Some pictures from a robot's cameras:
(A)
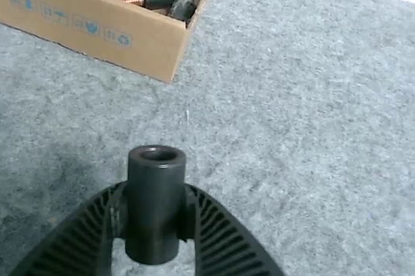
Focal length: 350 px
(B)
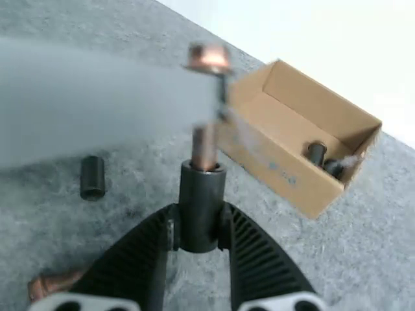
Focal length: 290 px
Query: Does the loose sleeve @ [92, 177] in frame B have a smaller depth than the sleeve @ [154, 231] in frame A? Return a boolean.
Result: false
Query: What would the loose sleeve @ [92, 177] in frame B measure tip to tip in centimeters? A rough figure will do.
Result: ~4 centimeters
